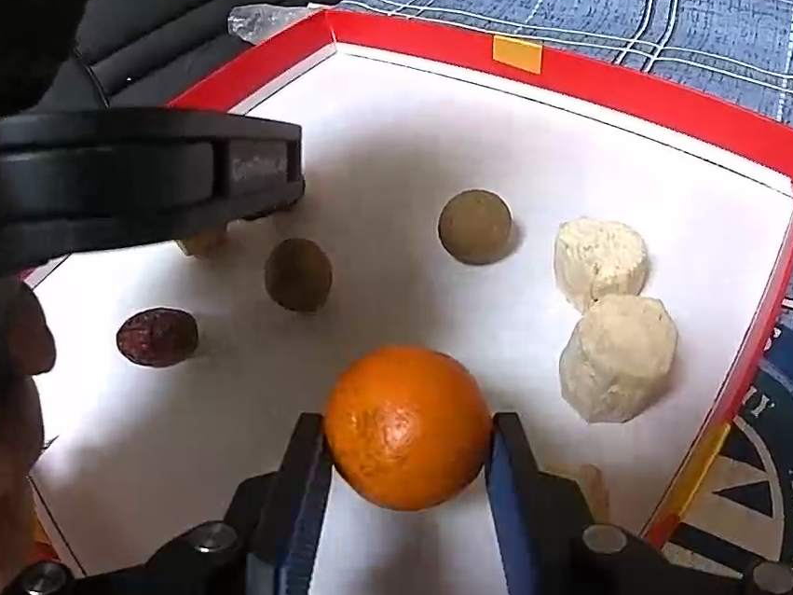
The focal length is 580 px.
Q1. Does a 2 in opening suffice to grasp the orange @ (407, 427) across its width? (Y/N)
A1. Y

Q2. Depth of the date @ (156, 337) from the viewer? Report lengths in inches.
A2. 6.4 in

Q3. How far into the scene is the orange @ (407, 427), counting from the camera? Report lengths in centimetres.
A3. 9.9 cm

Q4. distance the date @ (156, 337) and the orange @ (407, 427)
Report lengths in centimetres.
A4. 10.1 cm

